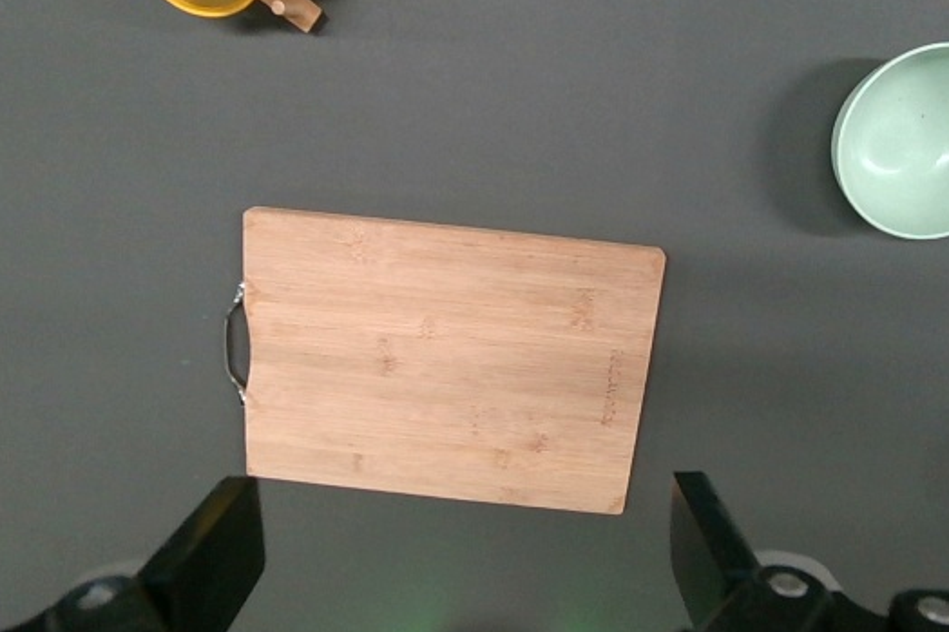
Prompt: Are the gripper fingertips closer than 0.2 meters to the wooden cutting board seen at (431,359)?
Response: No.

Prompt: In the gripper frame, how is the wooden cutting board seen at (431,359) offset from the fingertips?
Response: Left by 0.057 meters, down by 0.061 meters, forward by 0.411 meters.

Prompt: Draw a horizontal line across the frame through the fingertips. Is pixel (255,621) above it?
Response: No.

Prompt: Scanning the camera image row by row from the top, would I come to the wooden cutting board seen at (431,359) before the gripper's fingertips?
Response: Yes.

